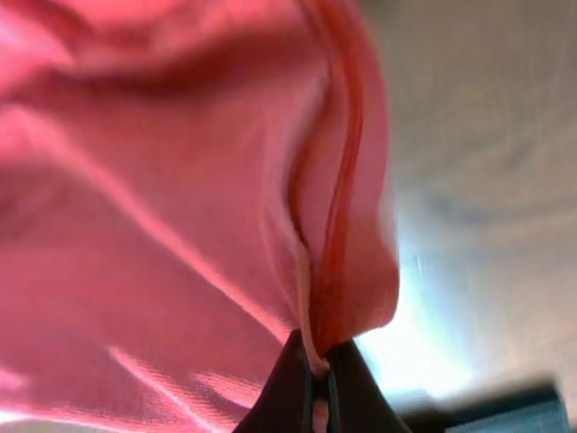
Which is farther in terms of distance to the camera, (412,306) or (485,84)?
(412,306)

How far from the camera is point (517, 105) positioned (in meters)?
0.233

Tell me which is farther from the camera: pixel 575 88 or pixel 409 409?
pixel 409 409

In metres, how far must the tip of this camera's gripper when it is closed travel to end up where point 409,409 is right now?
0.296

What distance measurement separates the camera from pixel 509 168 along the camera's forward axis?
0.249m

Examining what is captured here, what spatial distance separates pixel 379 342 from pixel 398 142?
16.2 centimetres

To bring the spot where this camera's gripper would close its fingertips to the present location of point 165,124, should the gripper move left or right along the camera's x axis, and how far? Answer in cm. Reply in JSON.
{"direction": "left", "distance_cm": 7.5}

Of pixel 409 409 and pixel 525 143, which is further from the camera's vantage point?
pixel 409 409

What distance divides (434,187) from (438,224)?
0.092ft

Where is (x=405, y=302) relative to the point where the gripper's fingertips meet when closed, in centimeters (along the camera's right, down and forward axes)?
(8.3, 3.2, 19.9)

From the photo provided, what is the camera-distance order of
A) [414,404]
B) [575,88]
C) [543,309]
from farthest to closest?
[414,404] → [543,309] → [575,88]

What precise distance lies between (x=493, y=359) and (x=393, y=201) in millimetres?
169

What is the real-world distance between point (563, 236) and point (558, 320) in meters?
0.076

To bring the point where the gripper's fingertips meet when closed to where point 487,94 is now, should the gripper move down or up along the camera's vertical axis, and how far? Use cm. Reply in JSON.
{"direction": "up", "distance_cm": 11.0}

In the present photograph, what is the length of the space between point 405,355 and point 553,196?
0.543ft

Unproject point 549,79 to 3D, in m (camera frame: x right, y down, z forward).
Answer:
(0.161, -0.084, 0.226)

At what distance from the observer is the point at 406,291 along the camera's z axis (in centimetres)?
29.0

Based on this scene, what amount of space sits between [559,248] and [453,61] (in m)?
0.159

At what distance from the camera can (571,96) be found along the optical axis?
0.751 ft

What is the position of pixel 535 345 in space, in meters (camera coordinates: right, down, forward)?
(0.203, 0.107, 0.305)

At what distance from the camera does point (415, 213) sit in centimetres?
26.5

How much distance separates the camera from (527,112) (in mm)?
235

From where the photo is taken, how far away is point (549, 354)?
1.008 ft

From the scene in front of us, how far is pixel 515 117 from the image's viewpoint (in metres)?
0.236

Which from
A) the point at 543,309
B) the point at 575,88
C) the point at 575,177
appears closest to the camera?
the point at 575,88

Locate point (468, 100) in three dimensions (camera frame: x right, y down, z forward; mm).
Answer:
(112, -72, 234)

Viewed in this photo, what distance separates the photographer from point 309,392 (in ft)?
0.209
